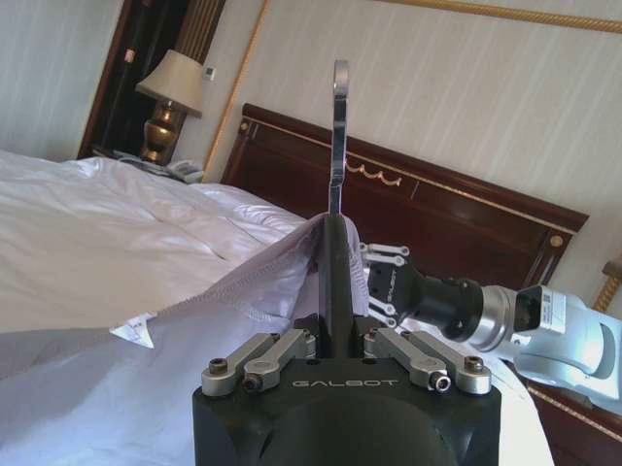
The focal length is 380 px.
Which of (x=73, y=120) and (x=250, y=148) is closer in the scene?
(x=250, y=148)

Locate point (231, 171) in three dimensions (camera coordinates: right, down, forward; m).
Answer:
(-0.529, -0.435, 2.492)

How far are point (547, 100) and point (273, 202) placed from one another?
151.1 cm

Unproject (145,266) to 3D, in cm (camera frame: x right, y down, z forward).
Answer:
(-36.0, 6.1, 81.9)

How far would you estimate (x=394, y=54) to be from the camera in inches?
82.28

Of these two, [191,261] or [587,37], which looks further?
[587,37]

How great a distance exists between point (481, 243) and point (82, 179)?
173.3cm

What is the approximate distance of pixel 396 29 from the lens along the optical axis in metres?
2.091

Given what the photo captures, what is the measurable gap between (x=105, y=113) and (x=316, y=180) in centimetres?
237.1

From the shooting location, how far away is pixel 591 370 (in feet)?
1.293

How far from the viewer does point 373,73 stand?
2.139 m

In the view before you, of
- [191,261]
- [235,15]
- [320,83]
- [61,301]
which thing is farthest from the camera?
[235,15]

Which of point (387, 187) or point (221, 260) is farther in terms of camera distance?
point (387, 187)

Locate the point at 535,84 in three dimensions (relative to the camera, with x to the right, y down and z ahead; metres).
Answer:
(1.033, -0.711, 1.760)

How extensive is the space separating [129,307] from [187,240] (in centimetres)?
45.1

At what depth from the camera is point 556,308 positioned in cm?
33.5

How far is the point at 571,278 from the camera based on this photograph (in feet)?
5.412

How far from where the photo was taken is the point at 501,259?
174.4cm

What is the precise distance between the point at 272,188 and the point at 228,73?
3.119ft

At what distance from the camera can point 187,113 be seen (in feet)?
9.199

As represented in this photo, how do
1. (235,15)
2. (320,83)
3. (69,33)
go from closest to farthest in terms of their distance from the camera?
(320,83) → (235,15) → (69,33)

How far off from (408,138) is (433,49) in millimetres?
473

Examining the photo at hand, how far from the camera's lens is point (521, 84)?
1.789 metres
